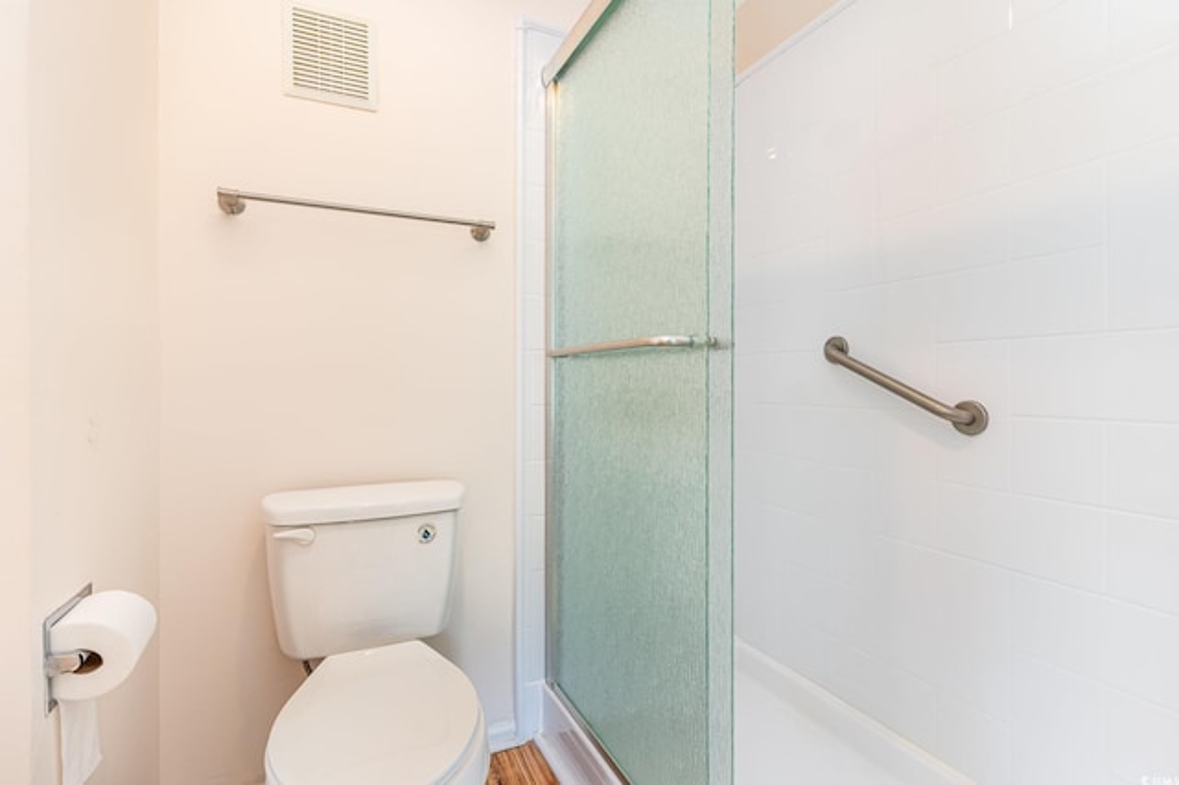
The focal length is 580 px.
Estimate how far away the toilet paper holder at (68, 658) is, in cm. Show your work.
Edge pixels: (89, 582), (48, 714)
Real size ≈ 18.7 cm
Size in the image = √((89 - 48)² + (714 - 582)²) = 138 px
Depth = focal length · real size / size in the image = 580 · 18.7 / 138 = 78.6 cm
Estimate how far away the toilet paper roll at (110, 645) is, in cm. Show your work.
Edge pixels: (99, 591), (99, 697)
Real size ≈ 14.6 cm
Size in the image = 697 - 591 = 106 px
Depth = focal length · real size / size in the image = 580 · 14.6 / 106 = 79.9 cm
